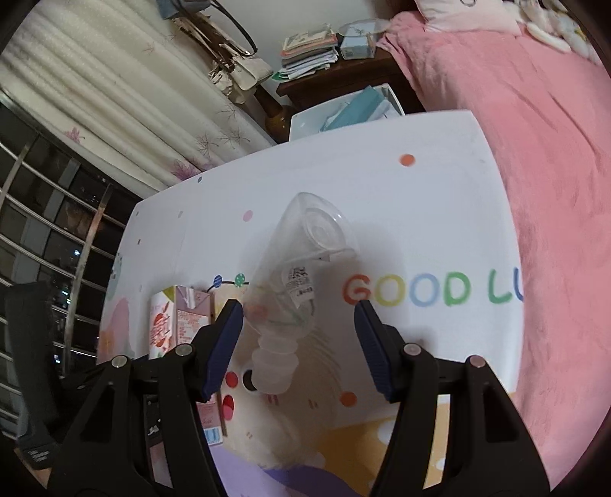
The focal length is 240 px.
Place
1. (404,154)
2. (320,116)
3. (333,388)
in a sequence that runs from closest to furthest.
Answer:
(333,388)
(404,154)
(320,116)

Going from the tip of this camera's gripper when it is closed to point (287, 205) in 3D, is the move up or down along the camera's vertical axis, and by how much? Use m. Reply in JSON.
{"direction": "up", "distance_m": 0.068}

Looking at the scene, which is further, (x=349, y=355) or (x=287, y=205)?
(x=287, y=205)

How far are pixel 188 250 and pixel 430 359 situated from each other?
0.270 meters

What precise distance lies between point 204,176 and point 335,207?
0.763 feet

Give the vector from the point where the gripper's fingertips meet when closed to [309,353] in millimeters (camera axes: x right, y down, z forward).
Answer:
(6, 39, 14)

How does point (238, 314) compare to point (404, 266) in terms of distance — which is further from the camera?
point (404, 266)

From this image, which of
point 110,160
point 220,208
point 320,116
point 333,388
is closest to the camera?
point 333,388

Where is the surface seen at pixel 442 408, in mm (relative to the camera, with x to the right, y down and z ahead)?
(80, 94, 88)

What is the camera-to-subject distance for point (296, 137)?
2.238 feet

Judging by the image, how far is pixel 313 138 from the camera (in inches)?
9.08

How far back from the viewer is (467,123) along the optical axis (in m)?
0.147

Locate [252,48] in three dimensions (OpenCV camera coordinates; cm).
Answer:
(-18.5, -75.2, 68.2)

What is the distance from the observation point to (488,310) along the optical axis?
98 millimetres

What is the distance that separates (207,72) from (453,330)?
983 mm

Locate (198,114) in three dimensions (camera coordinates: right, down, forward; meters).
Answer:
(-0.316, -0.394, 0.610)

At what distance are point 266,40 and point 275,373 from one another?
1178 millimetres

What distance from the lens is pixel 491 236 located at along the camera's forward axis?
112mm

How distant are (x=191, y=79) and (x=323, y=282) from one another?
2.438ft

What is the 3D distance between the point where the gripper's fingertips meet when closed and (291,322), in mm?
38

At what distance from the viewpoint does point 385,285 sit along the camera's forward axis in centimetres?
13.8

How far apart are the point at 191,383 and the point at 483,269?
15.7 cm

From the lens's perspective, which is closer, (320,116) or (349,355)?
(349,355)

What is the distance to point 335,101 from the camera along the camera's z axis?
651mm

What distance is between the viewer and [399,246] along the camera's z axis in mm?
144

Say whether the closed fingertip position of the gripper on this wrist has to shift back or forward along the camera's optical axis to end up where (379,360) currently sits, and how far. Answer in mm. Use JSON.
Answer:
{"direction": "back", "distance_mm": 51}

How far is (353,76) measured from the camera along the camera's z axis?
632 millimetres
